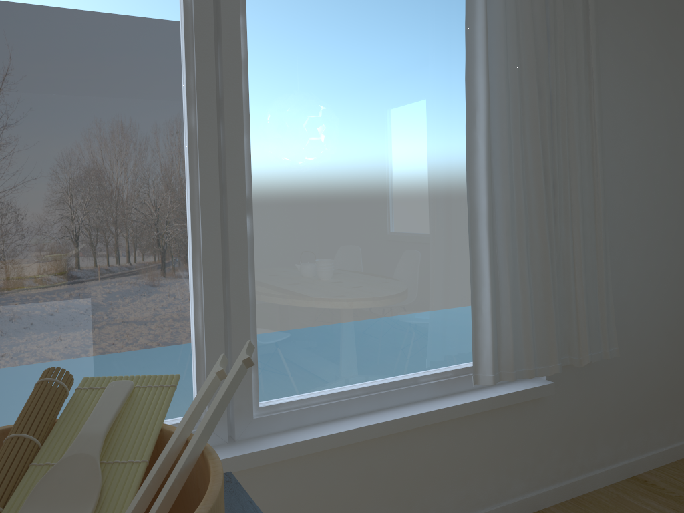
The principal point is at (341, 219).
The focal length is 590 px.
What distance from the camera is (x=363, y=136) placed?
221cm

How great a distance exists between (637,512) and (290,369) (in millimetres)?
1624

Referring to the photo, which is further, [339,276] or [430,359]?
[430,359]

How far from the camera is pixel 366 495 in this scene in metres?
2.12

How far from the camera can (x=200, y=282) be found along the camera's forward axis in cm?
191

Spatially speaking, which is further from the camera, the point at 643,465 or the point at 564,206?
the point at 643,465

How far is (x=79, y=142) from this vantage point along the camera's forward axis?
176 centimetres

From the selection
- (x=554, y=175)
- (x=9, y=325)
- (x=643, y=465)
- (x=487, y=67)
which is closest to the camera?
(x=9, y=325)

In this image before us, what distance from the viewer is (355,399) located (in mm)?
2164

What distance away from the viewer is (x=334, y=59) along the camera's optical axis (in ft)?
7.06

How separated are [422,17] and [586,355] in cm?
153

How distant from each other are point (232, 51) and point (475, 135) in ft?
3.19

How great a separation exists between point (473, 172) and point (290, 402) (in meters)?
1.10

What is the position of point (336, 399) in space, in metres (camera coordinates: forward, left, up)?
(2.15, 0.02, -0.66)

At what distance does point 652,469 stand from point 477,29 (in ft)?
7.34

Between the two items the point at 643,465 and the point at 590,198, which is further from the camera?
the point at 643,465

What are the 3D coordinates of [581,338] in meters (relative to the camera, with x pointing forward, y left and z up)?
(2.47, -1.00, -0.50)

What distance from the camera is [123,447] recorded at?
60 cm

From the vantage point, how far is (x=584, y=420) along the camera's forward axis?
104 inches

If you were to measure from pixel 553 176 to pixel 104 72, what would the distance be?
1.73 m

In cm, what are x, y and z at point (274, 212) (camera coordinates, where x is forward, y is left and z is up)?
(205, 23, 2)

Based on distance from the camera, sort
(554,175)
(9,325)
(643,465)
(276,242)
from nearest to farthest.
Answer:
1. (9,325)
2. (276,242)
3. (554,175)
4. (643,465)

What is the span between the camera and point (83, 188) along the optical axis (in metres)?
1.77
